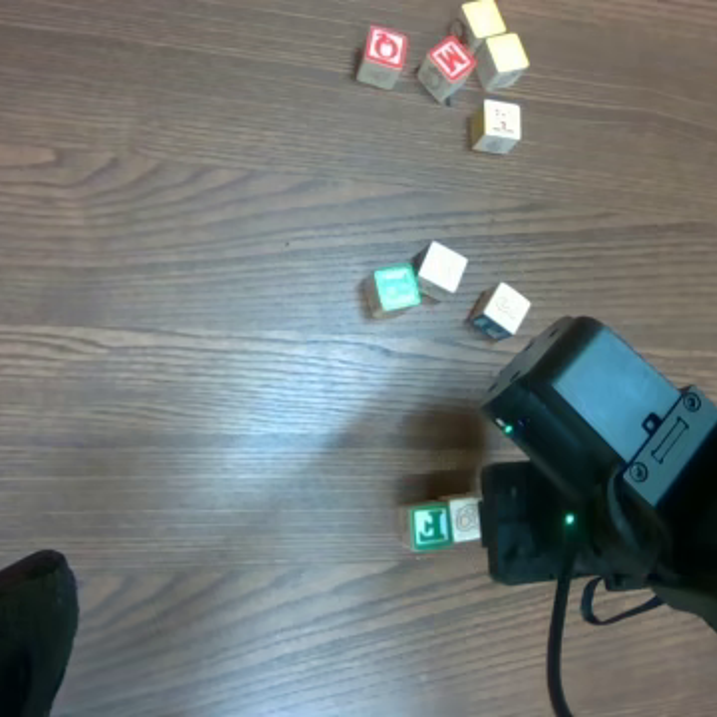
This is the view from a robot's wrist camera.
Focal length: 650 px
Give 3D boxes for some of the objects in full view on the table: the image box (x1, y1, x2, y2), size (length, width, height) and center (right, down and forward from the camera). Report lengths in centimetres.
1. green letter cube: [366, 265, 422, 319]; [3.5, 3.2, 3.1]; [2.4, -4.7, 47.6] cm
2. white cube: [414, 241, 468, 301]; [3.5, 3.4, 3.1]; [5.6, -6.3, 48.6] cm
3. white cube: [357, 26, 408, 90]; [3.1, 3.1, 3.2]; [1.7, -23.0, 50.1] cm
4. white cube: [418, 36, 476, 104]; [3.5, 3.4, 3.3]; [6.9, -22.7, 51.2] cm
5. white cube: [470, 100, 522, 153]; [3.3, 3.2, 3.2]; [10.7, -18.4, 51.5] cm
6. yellow cube: [476, 34, 530, 92]; [3.6, 3.3, 3.2]; [11.4, -24.0, 52.5] cm

